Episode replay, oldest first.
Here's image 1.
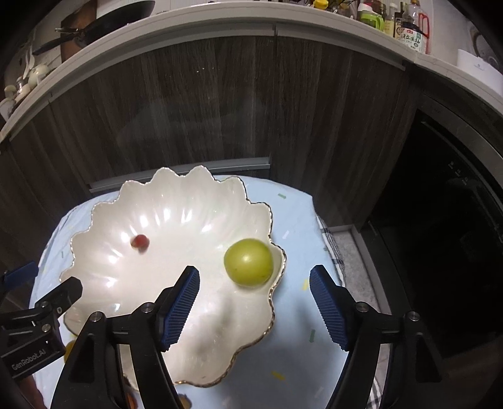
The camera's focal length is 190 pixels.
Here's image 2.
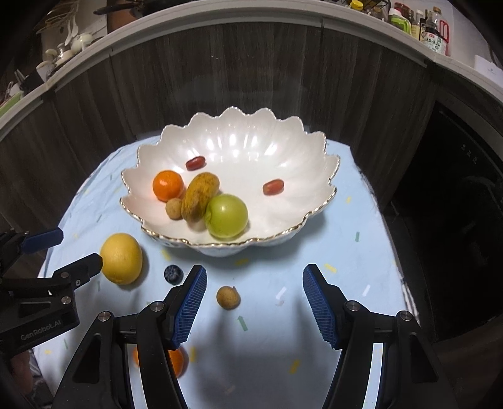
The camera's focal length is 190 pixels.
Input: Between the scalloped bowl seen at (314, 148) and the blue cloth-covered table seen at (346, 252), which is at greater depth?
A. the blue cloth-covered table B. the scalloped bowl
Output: B. the scalloped bowl
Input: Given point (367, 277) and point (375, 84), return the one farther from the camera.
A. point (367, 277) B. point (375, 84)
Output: B. point (375, 84)
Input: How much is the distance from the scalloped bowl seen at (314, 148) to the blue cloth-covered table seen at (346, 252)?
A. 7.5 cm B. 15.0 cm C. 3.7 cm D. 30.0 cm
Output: B. 15.0 cm
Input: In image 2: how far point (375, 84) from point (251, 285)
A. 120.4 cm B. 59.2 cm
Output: B. 59.2 cm
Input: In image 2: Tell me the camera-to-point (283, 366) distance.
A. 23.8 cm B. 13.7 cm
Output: B. 13.7 cm
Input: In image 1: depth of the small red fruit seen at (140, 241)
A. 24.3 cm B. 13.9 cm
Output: A. 24.3 cm
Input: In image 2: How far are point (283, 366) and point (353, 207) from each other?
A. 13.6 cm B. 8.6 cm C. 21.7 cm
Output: C. 21.7 cm
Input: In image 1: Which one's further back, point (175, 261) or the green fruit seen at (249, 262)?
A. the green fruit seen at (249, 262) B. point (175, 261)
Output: B. point (175, 261)
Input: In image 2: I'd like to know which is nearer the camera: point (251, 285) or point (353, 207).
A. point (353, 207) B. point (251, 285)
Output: B. point (251, 285)
